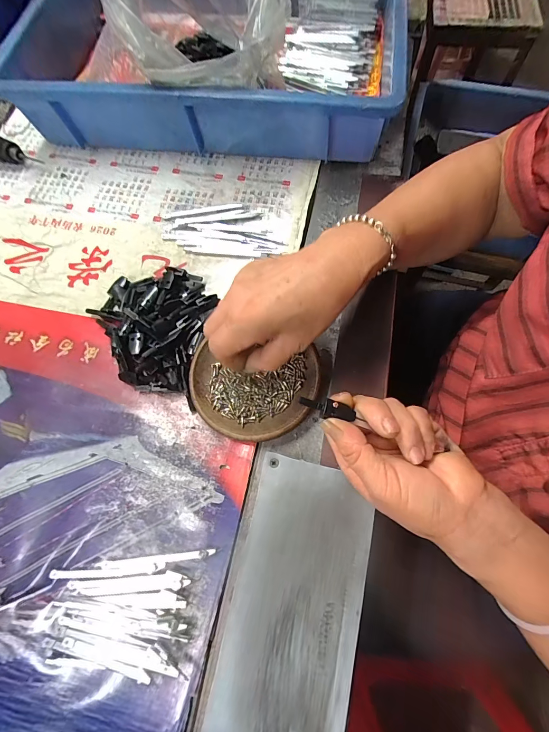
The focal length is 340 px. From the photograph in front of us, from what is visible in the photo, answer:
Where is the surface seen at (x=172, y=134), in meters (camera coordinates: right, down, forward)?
(-0.113, -0.261, 0.380)

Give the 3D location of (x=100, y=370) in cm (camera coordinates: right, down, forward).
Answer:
(-16.8, 0.4, 33.5)

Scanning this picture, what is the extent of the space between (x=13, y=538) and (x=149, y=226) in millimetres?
321

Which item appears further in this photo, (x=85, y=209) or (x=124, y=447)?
(x=85, y=209)

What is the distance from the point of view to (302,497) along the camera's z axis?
10.83 inches

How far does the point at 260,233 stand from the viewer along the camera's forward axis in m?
0.358

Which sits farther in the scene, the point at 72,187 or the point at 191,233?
the point at 72,187

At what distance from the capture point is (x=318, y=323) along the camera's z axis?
242 millimetres

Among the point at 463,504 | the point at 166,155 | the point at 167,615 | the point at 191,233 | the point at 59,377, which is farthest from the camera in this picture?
the point at 166,155

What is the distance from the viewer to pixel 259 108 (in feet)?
1.091

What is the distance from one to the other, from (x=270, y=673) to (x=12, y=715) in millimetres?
187

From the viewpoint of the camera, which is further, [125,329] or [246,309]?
[125,329]

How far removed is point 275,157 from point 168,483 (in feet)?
1.220

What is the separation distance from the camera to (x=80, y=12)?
446 mm

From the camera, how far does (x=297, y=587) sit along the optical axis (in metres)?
0.254

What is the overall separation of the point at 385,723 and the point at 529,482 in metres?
0.816

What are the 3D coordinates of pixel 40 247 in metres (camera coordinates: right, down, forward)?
(-0.259, -0.133, 0.386)

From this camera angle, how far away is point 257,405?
29.9cm

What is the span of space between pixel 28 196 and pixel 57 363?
22.7cm

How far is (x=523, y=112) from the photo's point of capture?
561mm

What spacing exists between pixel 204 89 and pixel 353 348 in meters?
0.288

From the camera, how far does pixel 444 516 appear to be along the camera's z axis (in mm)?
212

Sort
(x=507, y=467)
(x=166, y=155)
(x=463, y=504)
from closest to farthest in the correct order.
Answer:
(x=463, y=504) → (x=507, y=467) → (x=166, y=155)
